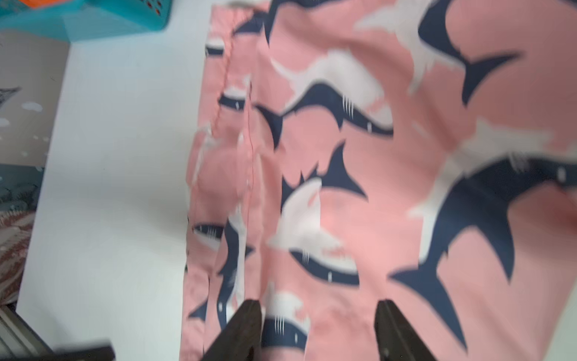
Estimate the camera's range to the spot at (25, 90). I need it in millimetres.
528 mm

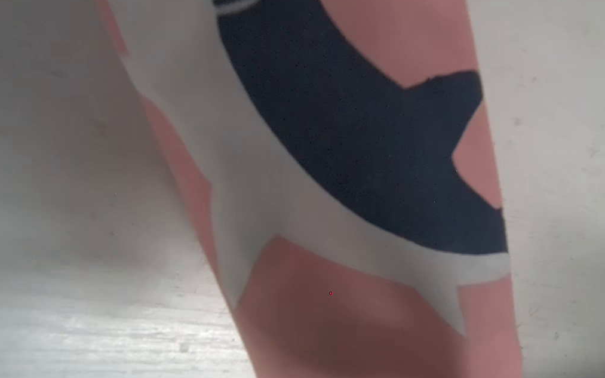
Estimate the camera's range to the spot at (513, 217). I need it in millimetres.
170 mm

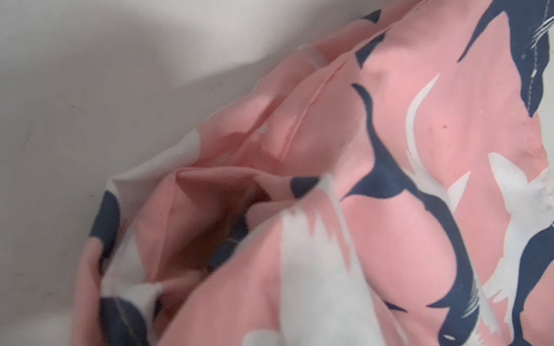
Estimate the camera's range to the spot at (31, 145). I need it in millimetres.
97 mm

